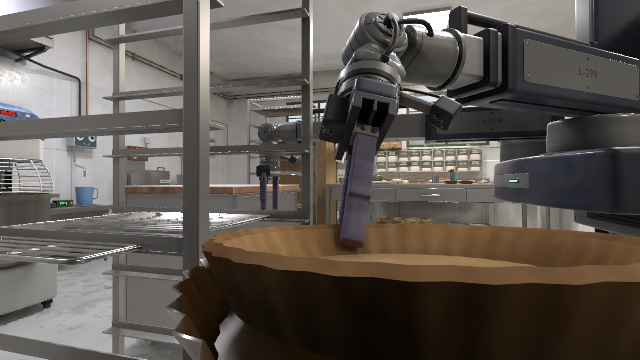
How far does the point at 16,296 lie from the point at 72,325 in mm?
464

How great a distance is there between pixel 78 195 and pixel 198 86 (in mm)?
4228

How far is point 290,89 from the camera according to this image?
6821 millimetres

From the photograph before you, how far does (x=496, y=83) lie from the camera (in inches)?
16.47

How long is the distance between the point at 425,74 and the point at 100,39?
5.16 m

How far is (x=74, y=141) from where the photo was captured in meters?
3.86

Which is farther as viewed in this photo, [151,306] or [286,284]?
[151,306]

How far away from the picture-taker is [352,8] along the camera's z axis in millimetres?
4254

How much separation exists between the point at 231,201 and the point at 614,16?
1.50 m

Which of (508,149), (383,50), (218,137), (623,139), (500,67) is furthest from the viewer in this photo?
(218,137)

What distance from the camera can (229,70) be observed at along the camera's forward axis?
6624 millimetres

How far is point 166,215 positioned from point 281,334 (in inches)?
33.46

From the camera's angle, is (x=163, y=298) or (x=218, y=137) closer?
(x=163, y=298)

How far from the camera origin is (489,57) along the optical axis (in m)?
0.41

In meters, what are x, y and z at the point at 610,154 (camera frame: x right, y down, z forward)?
(0.388, -0.034, 0.446)

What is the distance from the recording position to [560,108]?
508mm

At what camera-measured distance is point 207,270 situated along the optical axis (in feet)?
0.57

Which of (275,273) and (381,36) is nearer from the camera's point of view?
(275,273)

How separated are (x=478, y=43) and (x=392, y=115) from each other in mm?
225

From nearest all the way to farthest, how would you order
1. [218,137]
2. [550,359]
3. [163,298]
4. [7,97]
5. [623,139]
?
[550,359] → [623,139] → [163,298] → [7,97] → [218,137]

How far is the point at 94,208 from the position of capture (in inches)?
146.21

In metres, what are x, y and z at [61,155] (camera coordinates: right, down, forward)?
(-2.975, -0.282, 3.841)

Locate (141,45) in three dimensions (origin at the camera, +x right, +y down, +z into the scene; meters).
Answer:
(-2.660, -2.004, 4.974)
